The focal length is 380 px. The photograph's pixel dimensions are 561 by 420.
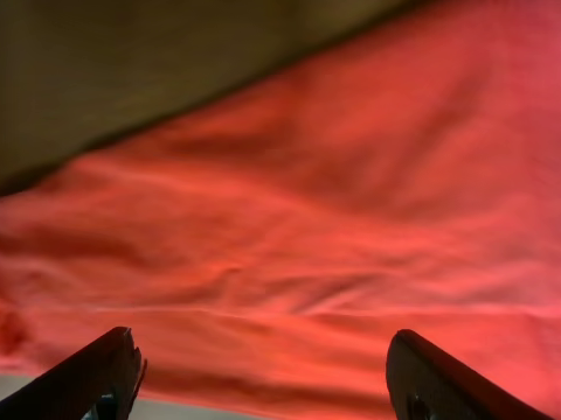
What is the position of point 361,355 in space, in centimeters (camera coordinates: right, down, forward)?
(4.6, 8.2, 21.6)

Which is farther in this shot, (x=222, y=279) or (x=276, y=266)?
(x=222, y=279)

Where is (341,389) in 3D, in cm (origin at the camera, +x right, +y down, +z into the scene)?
(3.7, 11.0, 23.4)

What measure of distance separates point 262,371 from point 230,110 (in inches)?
6.90

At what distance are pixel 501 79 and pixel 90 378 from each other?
151 millimetres

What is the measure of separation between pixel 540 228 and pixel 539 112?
4.6cm

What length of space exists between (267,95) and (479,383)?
137 millimetres

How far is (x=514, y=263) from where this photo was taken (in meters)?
0.161

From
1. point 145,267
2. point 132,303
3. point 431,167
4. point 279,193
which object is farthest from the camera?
point 132,303

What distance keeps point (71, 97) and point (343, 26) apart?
0.159 metres

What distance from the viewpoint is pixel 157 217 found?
0.751 feet

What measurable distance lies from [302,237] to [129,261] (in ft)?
0.444

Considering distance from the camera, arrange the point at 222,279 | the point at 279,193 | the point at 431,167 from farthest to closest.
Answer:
the point at 222,279
the point at 279,193
the point at 431,167

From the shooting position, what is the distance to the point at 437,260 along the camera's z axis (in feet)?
0.569

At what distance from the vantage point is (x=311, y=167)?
17.7 centimetres

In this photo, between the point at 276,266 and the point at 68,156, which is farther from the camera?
the point at 68,156

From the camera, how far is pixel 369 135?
6.32 inches

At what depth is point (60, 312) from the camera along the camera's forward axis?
0.330 m

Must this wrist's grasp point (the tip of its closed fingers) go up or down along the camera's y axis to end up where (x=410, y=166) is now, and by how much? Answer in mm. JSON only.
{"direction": "up", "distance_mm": 53}

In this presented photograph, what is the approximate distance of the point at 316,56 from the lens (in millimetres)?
154

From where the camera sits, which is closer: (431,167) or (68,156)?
(431,167)

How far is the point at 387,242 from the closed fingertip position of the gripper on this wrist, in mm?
101

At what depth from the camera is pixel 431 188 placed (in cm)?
16.1

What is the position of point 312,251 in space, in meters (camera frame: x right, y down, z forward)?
(0.016, 0.021, 0.196)

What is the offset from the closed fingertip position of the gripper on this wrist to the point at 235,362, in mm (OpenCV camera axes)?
(-27, 72, 168)

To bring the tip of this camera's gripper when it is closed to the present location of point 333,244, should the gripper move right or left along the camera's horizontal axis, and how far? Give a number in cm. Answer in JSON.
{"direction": "right", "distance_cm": 3.1}

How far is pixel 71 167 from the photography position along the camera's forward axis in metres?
0.237
